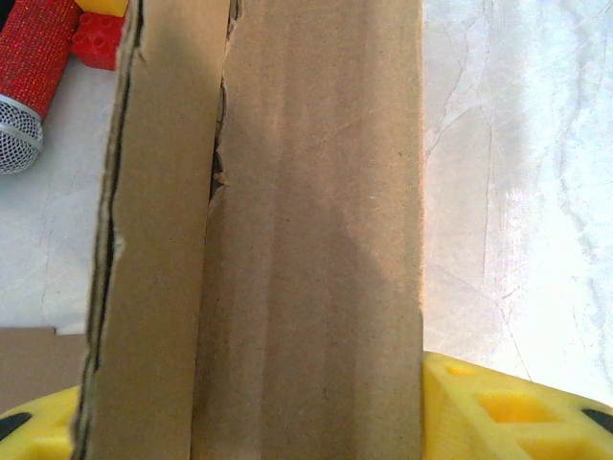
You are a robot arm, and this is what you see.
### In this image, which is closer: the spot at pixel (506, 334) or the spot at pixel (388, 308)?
the spot at pixel (388, 308)

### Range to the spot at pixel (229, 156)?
86 millimeters

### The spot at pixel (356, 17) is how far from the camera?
90 millimeters

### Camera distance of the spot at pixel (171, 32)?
64 millimeters

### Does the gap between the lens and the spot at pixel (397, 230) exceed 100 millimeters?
no

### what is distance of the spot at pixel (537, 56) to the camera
259 millimeters

